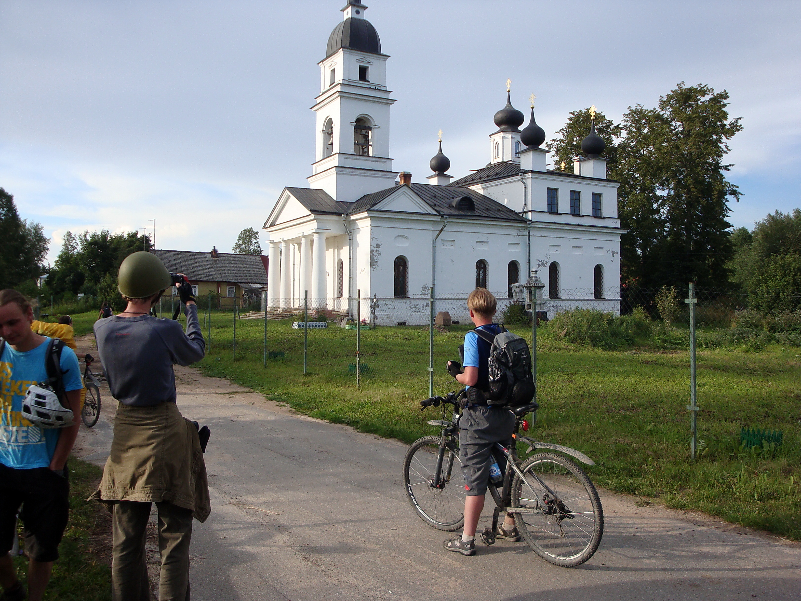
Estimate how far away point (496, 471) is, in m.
4.39
